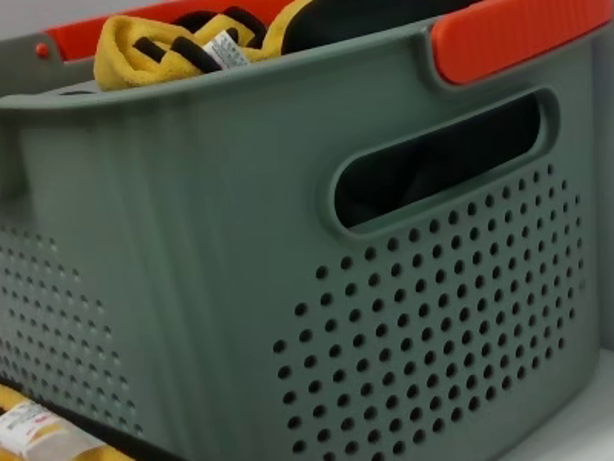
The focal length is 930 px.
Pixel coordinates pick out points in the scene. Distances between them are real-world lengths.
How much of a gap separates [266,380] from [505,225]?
115 millimetres

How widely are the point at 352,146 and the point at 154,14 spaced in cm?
34.0

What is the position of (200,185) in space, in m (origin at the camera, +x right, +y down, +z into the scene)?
(-0.032, -0.014, 0.285)

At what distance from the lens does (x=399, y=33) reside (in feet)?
0.98

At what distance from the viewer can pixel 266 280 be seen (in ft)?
0.99

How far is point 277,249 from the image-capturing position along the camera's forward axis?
11.88 inches

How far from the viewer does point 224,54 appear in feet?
1.70

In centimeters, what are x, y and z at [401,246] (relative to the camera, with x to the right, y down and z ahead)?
(3.4, 0.6, 32.8)

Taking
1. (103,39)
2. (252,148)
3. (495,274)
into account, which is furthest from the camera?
(103,39)

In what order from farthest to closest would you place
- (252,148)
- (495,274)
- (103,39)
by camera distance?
(103,39) > (495,274) > (252,148)

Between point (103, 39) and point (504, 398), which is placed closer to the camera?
point (504, 398)

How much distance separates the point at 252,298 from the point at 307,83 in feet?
0.23

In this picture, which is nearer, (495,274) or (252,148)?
(252,148)

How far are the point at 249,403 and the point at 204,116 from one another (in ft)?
0.33

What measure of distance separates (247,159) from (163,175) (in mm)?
26

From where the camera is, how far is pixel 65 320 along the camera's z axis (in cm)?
34.7

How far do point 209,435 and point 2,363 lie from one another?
15.4 cm

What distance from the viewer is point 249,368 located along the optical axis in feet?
1.02

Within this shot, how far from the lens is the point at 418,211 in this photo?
0.33m

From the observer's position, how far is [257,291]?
30.3 centimetres

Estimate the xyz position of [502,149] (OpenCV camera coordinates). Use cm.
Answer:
(7.6, -3.2, 36.1)

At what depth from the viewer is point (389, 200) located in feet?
1.09

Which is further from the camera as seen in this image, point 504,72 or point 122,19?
point 122,19
